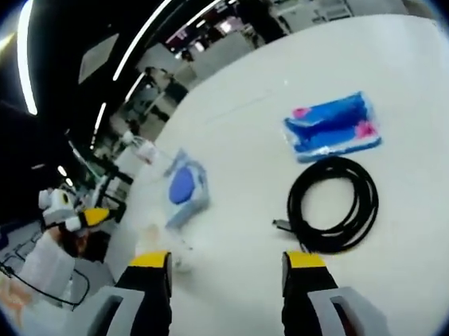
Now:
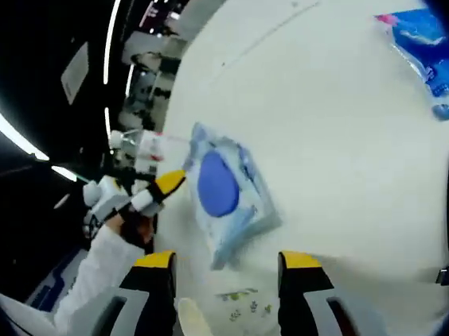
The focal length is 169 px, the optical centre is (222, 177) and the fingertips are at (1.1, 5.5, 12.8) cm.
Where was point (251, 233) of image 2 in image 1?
[192, 212]
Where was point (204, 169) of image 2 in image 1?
[177, 176]
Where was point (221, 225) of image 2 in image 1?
[176, 208]
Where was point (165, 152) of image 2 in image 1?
[155, 160]
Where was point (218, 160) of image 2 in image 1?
[187, 172]
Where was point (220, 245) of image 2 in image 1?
[172, 217]
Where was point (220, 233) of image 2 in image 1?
[174, 212]
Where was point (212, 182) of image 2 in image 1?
[180, 183]
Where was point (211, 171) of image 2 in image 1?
[181, 177]
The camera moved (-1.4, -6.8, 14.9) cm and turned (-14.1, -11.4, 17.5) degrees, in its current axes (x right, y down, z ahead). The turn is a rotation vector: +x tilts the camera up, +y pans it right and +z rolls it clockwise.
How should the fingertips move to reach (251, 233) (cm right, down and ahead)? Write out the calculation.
Same point in image 1: (192, 212)
Lens distortion: small
With the camera's turn undone = (192, 212) rotated by (14.1, 11.4, -17.5) degrees = (231, 172)
Disparity in y = 172 - 233 = -61 px
Pixels from centre = 172 - 177 = -5 px
Depth = (focal length · move down - pixels from centre · move ahead) / disparity = (169 · (-6.8) - (-5) · 14.9) / (-61) = (-1149.2 - (-74.5)) / (-61) = -1074.7 / (-61) = 17.6 cm
Right of the camera ≈ 3.2 cm
Down from the camera ≈ 6.2 cm
Offset = (right, down, depth) - fingertips = (3.2, 6.2, 17.6) - (1.1, 5.5, 12.8) = (2.1, 0.7, 4.8) cm
Between the fingers? no
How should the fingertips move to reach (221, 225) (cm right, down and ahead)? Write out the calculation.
Same point in image 1: (176, 208)
Lens distortion: small
With the camera's turn undone = (176, 208) rotated by (14.1, 11.4, -17.5) degrees = (216, 173)
Disparity in y = 173 - 225 = -52 px
Pixels from centre = 173 - 177 = -4 px
Depth = (focal length · move down - pixels from centre · move ahead) / disparity = (169 · (-6.8) - (-4) · 14.9) / (-52) = (-1149.2 - (-59.6)) / (-52) = -1089.6 / (-52) = 21.0 cm
Right of the camera = (x - centre x) · depth / focal length = (221 - 222) · 21.0 / 169 = -0.1 cm
Down from the camera = (y - centre y) · depth / focal length = (225 - 177) · 21.0 / 169 = 6.0 cm
Offset = (right, down, depth) - fingertips = (-0.1, 6.0, 21.0) - (1.1, 5.5, 12.8) = (-1.2, 0.5, 8.2) cm
Between the fingers? no
